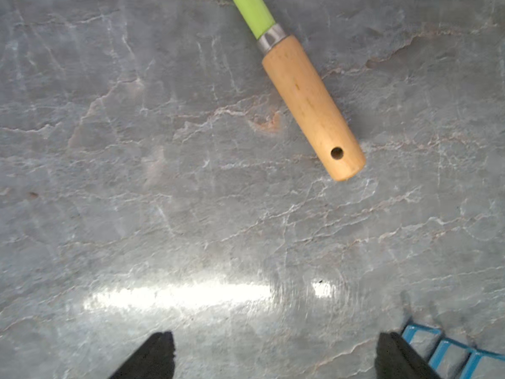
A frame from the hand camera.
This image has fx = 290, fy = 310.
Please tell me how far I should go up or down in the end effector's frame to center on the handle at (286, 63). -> 7.5 cm up
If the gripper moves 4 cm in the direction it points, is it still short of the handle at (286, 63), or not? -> yes
